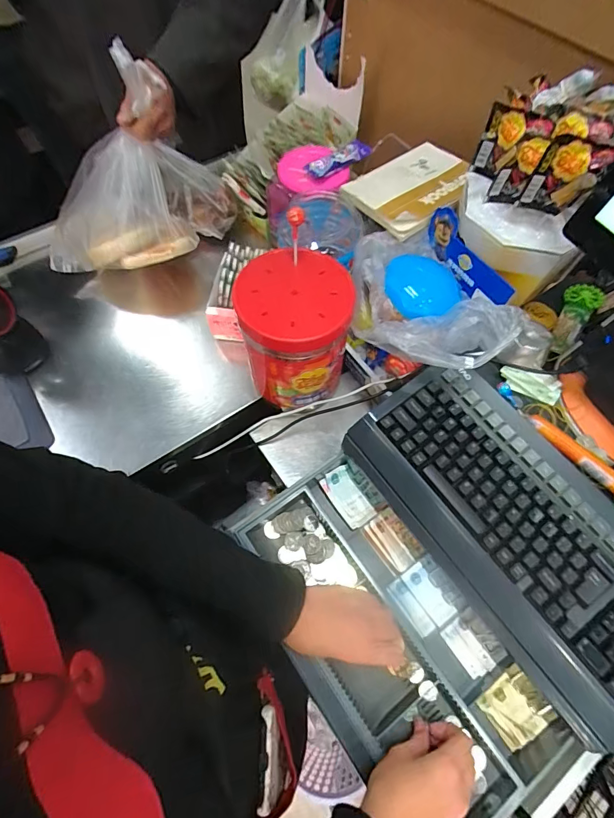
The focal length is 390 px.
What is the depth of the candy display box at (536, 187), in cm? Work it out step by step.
Endpoints: (611, 84), (518, 305)
Actual span ≈ 29.5 cm
Span in the image = √((611 - 518)² + (305 - 84)²) = 240 px
Depth = focal length · actual span / span in the image = 390 · 29.5 / 240 = 47.9 cm
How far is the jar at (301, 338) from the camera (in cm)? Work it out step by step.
Endpoints: (291, 248), (291, 409)
Actual span ≈ 22.9 cm
Span in the image = 409 - 248 = 161 px
Depth = focal length · actual span / span in the image = 390 · 22.9 / 161 = 55.5 cm
